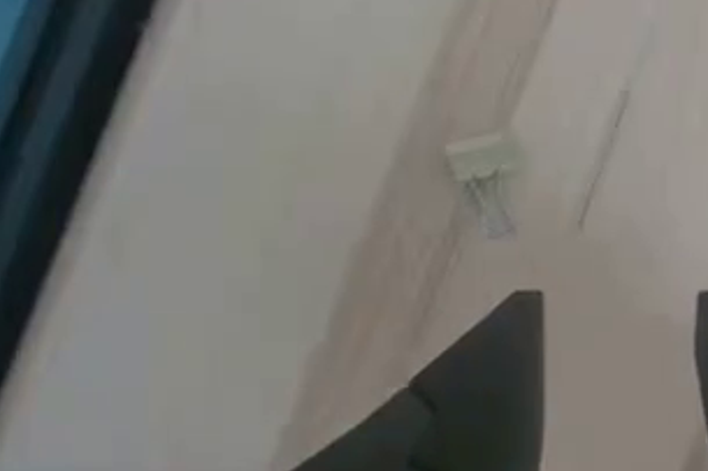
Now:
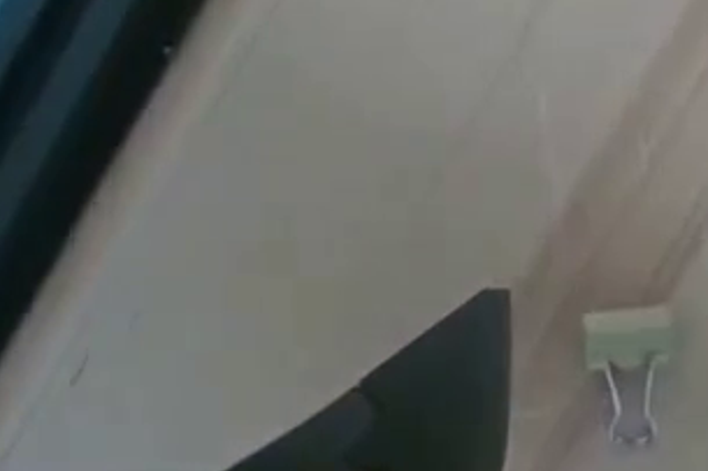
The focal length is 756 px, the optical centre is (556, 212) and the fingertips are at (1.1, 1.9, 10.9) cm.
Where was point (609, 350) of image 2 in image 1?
[470, 168]
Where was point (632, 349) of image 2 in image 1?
[485, 164]
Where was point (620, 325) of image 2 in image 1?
[474, 151]
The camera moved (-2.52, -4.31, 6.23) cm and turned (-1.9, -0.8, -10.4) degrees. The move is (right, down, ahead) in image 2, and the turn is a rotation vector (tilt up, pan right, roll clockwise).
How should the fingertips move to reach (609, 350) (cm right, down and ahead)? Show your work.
Match in image 1: (470, 168)
Lens distortion: small
Corrected for the turn = (470, 168) rotated by (1.9, 0.8, 10.4) degrees = (492, 129)
Disparity in y = 129 − 350 = -221 px
Pixels from centre = 129 − 212 = -83 px
Depth = (focal length × move down − pixels from centre × move ahead) / disparity = (756 × (-4.31) − (-83) × 6.23) / (-221) = (-3258.36 − (-517.09)) / (-221) = -2741.27 / (-221) = 12.4 cm
Right of the camera = (x − centre x) × depth / focal length = (609 − 556) × 12.4 / 756 = 0.9 cm
Down from the camera = (y − centre y) × depth / focal length = (350 − 212) × 12.4 / 756 = 2.3 cm
From the fingertips = (right, down, depth) − fingertips = (0.9, 2.3, 12.4) − (1.1, 1.9, 10.9) = (-0.2, 0.4, 1.5) cm
Is that point where the fingertips would close? maybe
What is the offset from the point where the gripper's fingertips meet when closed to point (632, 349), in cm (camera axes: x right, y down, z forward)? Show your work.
Match in image 1: (485, 164)
Lens distortion: small
Corrected for the turn = (485, 164) rotated by (1.9, 0.8, 10.4) degrees = (508, 128)
Disparity in y = 128 − 349 = -221 px
Pixels from centre = 128 − 212 = -84 px
Depth = (focal length × move down − pixels from centre × move ahead) / disparity = (756 × (-4.31) − (-84) × 6.23) / (-221) = (-3258.36 − (-523.32)) / (-221) = -2735.04 / (-221) = 12.4 cm
Right of the camera = (x − centre x) × depth / focal length = (632 − 556) × 12.4 / 756 = 1.2 cm
Down from the camera = (y − centre y) × depth / focal length = (349 − 212) × 12.4 / 756 = 2.2 cm
From the fingertips = (right, down, depth) − fingertips = (1.2, 2.2, 12.4) − (1.1, 1.9, 10.9) = (0.1, 0.3, 1.5) cm
Is that point where the fingertips would close? maybe
